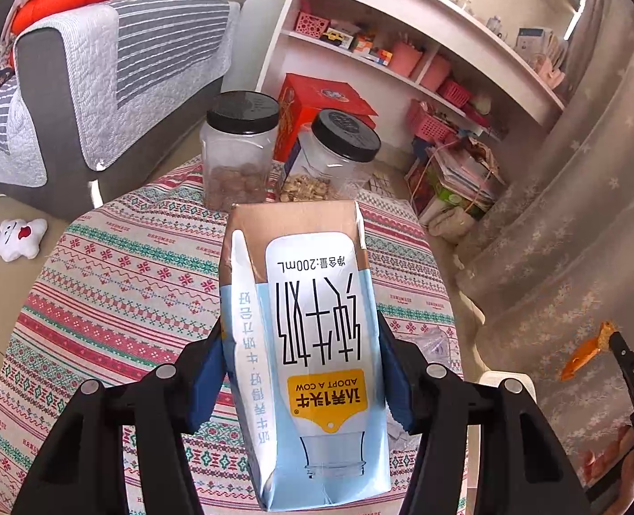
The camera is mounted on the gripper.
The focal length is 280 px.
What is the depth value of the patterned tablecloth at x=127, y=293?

The distance between the lens and the patterned tablecloth at x=127, y=293 is 260 mm.

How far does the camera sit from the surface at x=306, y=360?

Relative to the camera, the surface at x=306, y=360 sits at a depth of 91 mm.

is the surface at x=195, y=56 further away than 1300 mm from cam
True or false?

False.

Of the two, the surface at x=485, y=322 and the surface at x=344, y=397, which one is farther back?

Out of the surface at x=485, y=322 and the surface at x=344, y=397, the one further from the camera is the surface at x=485, y=322.

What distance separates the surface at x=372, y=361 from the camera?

The z-distance from the camera to the surface at x=372, y=361 is 92 mm.

